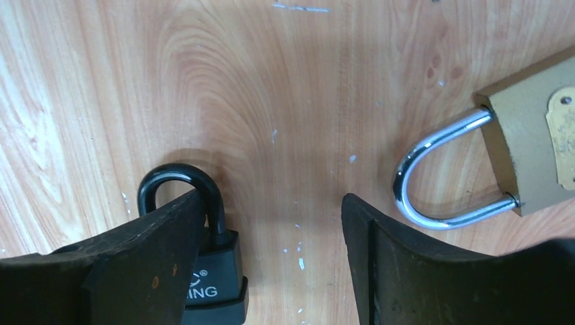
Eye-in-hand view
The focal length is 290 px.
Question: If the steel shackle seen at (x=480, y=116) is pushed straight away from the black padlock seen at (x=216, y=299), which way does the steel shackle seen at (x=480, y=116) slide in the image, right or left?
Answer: right

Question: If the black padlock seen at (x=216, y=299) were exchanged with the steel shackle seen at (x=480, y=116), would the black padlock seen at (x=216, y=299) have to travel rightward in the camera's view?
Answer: yes

